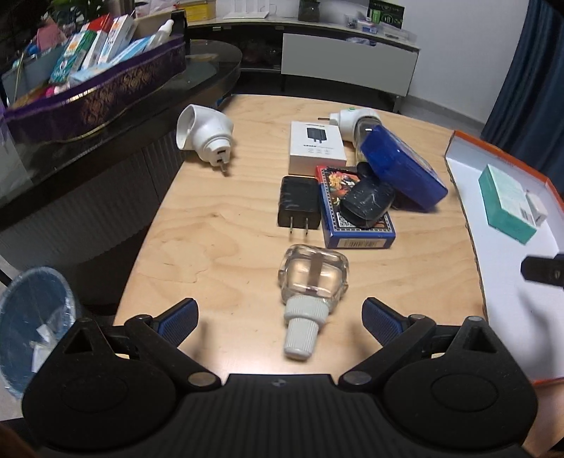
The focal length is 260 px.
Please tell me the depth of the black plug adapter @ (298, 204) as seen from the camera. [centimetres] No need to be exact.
21 cm
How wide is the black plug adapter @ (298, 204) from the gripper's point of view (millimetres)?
33 mm
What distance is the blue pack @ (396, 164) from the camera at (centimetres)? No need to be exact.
21 cm
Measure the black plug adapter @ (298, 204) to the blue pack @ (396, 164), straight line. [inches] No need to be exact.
4 in
